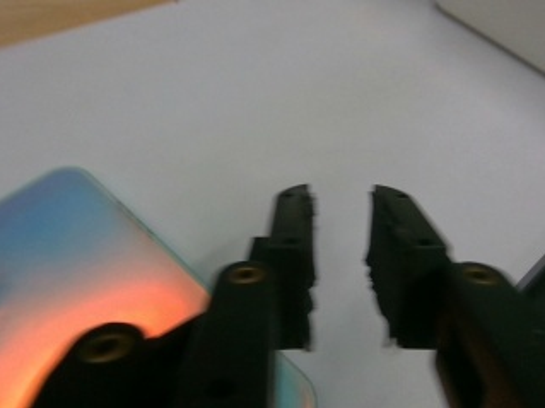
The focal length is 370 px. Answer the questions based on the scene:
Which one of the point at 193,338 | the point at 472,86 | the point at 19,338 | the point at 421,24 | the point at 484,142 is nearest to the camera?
the point at 193,338

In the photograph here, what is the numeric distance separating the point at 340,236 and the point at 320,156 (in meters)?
0.048

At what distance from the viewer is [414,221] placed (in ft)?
0.281

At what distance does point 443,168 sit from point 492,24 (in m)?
0.147

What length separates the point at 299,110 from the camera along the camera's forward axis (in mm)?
214

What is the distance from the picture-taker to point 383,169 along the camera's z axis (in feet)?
0.632

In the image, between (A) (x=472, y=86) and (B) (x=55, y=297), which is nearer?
(B) (x=55, y=297)

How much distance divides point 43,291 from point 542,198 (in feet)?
0.784

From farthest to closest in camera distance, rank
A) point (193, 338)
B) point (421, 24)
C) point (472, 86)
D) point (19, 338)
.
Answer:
point (421, 24) > point (472, 86) > point (19, 338) > point (193, 338)

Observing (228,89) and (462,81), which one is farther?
(462,81)

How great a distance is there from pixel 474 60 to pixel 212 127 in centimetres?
19.6

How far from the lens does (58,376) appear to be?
0.187 ft

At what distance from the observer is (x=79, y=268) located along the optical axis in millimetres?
154

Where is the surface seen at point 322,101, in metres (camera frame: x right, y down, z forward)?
(0.030, -0.061, 0.220)

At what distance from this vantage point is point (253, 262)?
3.04 inches

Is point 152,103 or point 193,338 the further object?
point 152,103

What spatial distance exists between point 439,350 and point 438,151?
156 millimetres

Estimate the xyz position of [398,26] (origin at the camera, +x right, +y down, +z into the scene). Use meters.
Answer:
(0.096, -0.135, 0.274)

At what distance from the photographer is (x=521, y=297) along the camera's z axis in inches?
2.45

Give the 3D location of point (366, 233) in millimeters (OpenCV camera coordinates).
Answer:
(44, 14, 170)

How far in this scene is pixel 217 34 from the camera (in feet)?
0.818

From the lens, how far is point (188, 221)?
169 mm

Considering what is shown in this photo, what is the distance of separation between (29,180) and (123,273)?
68 mm
